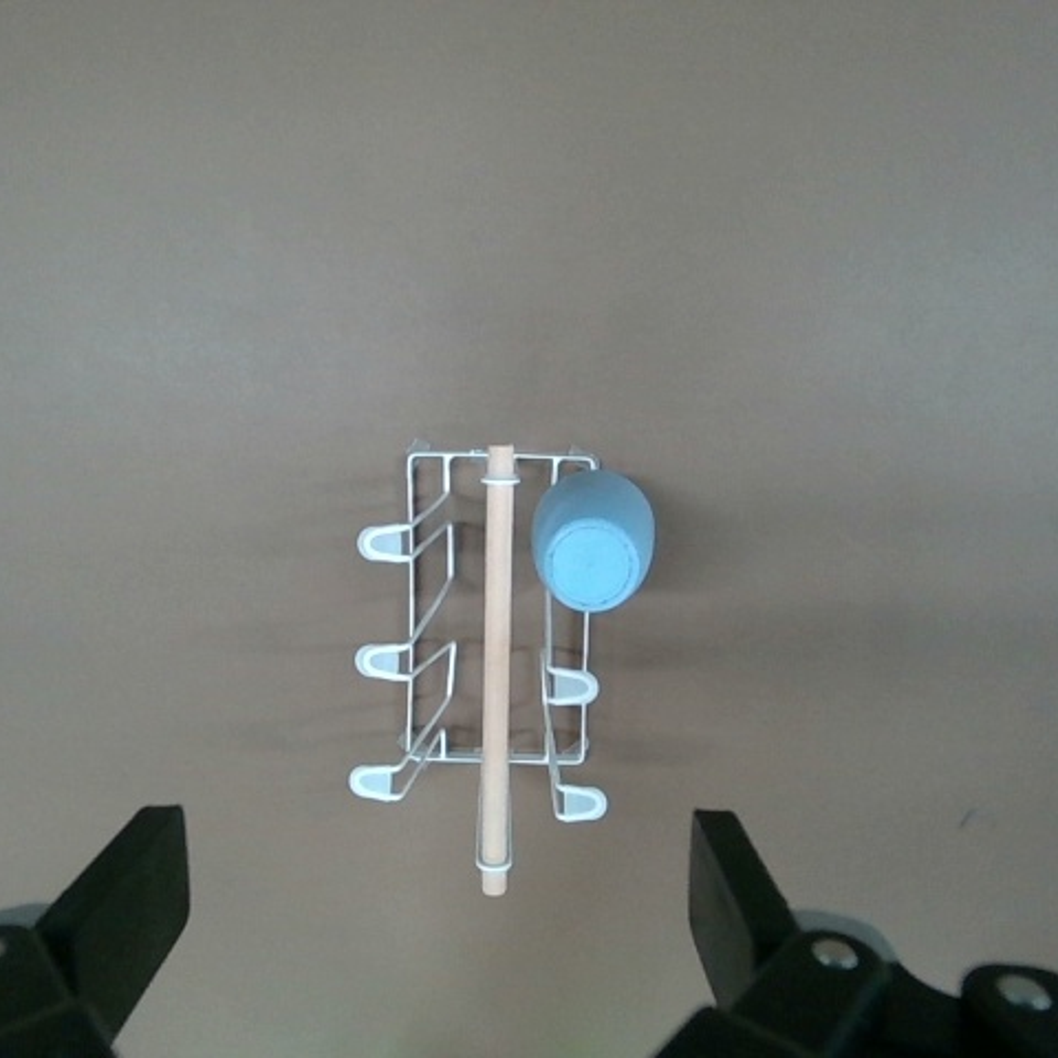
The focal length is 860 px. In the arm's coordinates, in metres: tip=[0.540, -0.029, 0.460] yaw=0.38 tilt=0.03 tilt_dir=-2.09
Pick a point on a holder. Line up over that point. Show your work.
Holder: pixel (490, 664)
Going straight down, the gripper lands at: (487, 597)
Error right in the image ~ 0.001 m
Error up in the image ~ -0.037 m
Image right, in the arm's axes = (cos(yaw), sin(yaw)) = (cos(0.38), sin(0.38)) = (0.929, 0.371)
Image up, in the arm's axes = (-sin(yaw), cos(yaw)) = (-0.371, 0.929)
Move = error right * image right + error up * image up = 0.001 * (0.929, 0.371) + (-0.037) * (-0.371, 0.929) = (0.015, -0.034) m
Target = tip + move = (0.540, -0.029) + (0.015, -0.034) = (0.555, -0.063) m
Distance to move = sqrt(0.015**2 + (-0.034)**2) = 0.037 m
Already lined up (within 0.02 m)? 0.037 >= 0.02, so no
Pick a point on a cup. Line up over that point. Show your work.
Cup: pixel (594, 541)
Going straight down, the gripper lands at: (487, 597)
Error right in the image ~ 0.057 m
Error up in the image ~ 0.027 m
Image right, in the arm's axes = (cos(yaw), sin(yaw)) = (cos(0.38), sin(0.38)) = (0.929, 0.371)
Image up, in the arm's axes = (-sin(yaw), cos(yaw)) = (-0.371, 0.929)
Move = error right * image right + error up * image up = 0.057 * (0.929, 0.371) + 0.027 * (-0.371, 0.929) = (0.043, 0.046) m
Target = tip + move = (0.540, -0.029) + (0.043, 0.046) = (0.583, 0.017) m
Distance to move = sqrt(0.043**2 + 0.046**2) = 0.063 m
Already lined up (within 0.02 m)? 0.063 >= 0.02, so no
